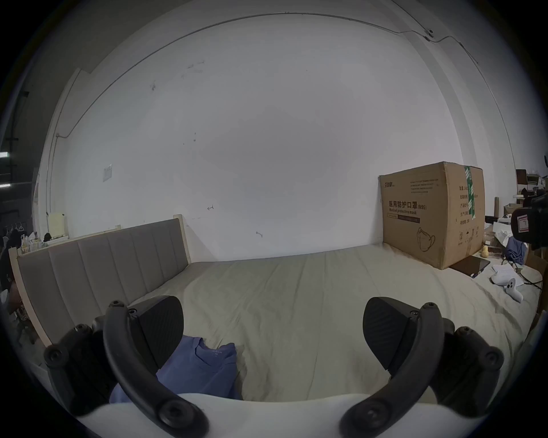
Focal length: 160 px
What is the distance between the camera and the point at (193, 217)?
112.6 cm

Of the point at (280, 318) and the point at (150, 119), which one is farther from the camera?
the point at (150, 119)

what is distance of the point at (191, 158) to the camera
107.7 cm

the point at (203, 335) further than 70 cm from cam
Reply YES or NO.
NO

